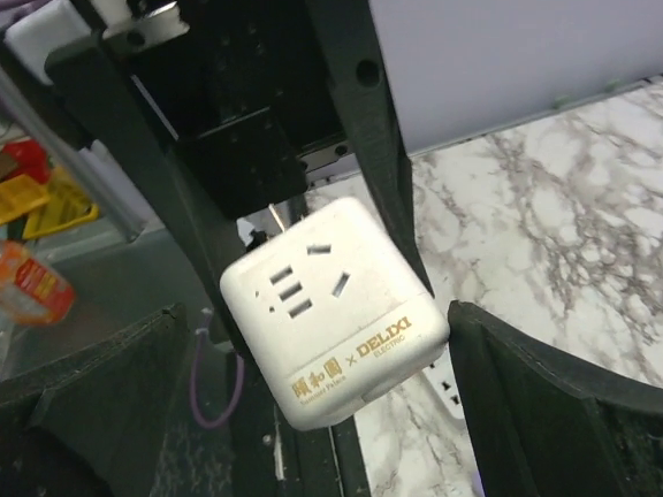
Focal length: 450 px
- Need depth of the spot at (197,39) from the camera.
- 158mm
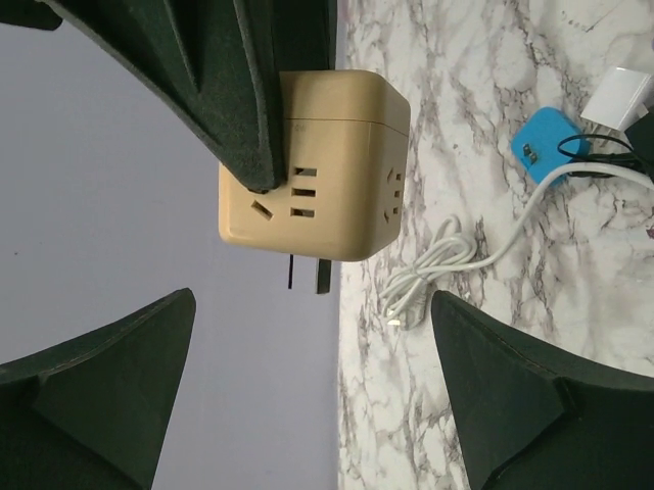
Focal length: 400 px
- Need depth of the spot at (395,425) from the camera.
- 572mm
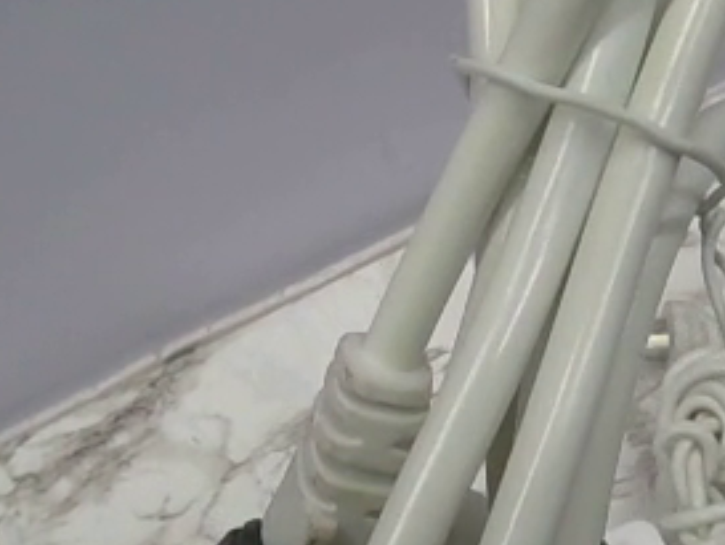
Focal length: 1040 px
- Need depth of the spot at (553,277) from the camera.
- 112mm
